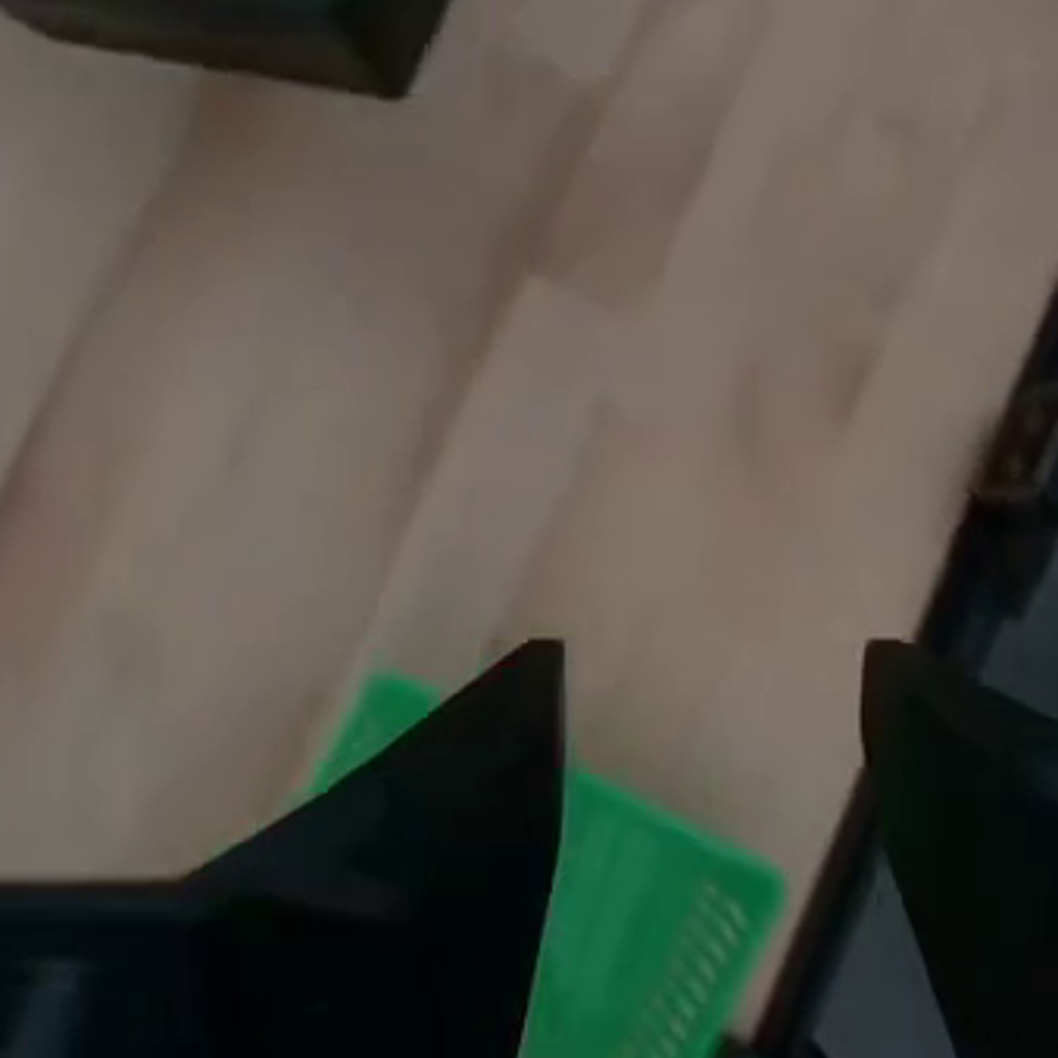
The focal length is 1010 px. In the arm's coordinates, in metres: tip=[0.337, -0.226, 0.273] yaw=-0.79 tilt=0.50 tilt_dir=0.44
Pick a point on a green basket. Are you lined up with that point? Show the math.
Green basket: at (628, 900)
Spot straight below the gripper: (532, 656)
Error right in the picture ≈ 0.037 m
Error up in the picture ≈ -0.092 m
Picture right, in the arm's axes = (cos(yaw), sin(yaw)) = (cos(-0.79), sin(-0.79)) = (0.704, -0.710)
Picture up, in the arm's axes = (-sin(yaw), cos(yaw)) = (0.710, 0.704)
Move = error right · picture right + error up · picture up = 0.037 · (0.704, -0.710) + (-0.092) · (0.710, 0.704) = (-0.039, -0.091) m
Target = tip + move = (0.337, -0.226) + (-0.039, -0.091) = (0.298, -0.317) m
Distance to move = √((-0.039)² + (-0.091)²) = 0.099 m
Lined up (within 0.02 m)? 0.099 ≥ 0.02, so no
